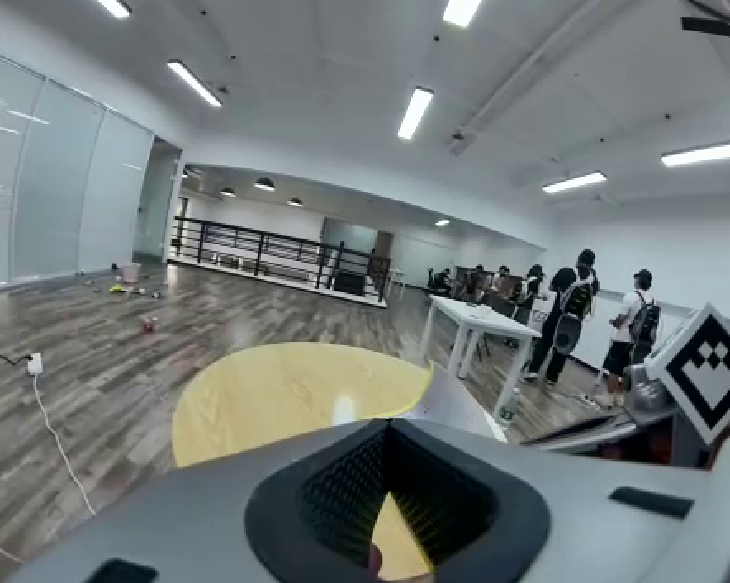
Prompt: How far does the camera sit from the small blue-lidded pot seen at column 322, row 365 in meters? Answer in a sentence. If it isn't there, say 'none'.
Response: none

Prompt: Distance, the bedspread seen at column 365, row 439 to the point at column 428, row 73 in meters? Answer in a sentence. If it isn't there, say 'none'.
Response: none

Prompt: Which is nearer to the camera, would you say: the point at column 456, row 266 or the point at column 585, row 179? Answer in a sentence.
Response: The point at column 585, row 179 is nearer the lens.

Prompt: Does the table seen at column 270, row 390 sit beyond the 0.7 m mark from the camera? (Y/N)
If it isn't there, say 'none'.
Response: N.

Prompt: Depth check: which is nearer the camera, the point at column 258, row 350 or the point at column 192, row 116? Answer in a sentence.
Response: Pretty sure it's the point at column 258, row 350.

